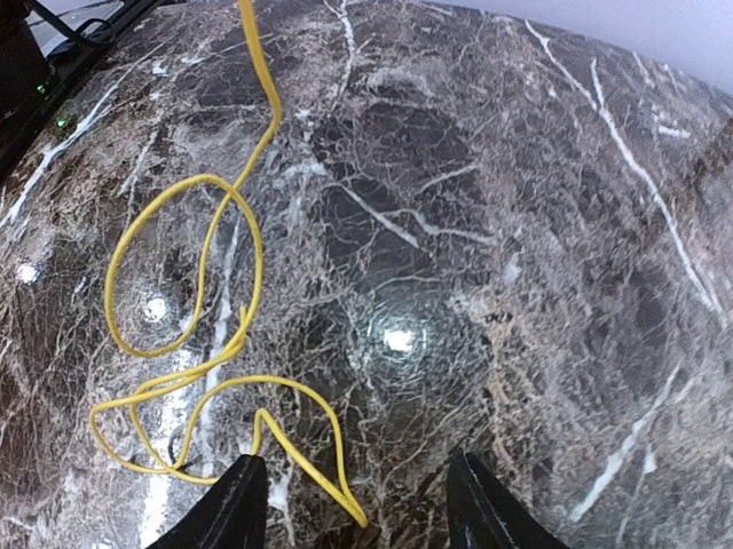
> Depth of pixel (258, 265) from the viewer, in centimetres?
15.0 cm
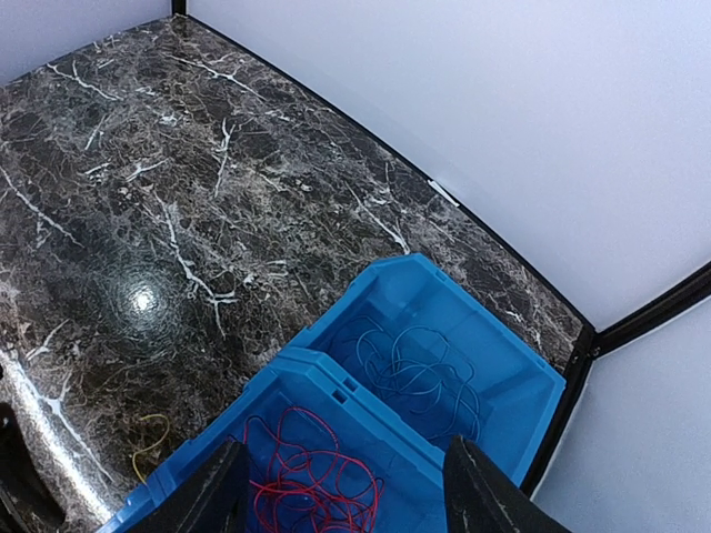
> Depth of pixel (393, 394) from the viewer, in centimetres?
39.8 cm
